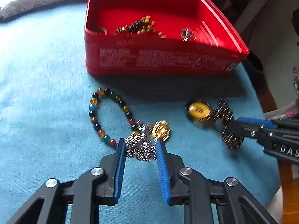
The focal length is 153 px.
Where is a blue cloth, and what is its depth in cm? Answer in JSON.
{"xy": [29, 120], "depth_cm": 14.4}
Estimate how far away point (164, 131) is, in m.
0.174
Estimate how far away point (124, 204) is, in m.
0.131
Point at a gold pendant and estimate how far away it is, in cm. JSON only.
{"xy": [161, 130], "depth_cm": 17.4}
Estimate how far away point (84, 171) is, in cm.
13.8
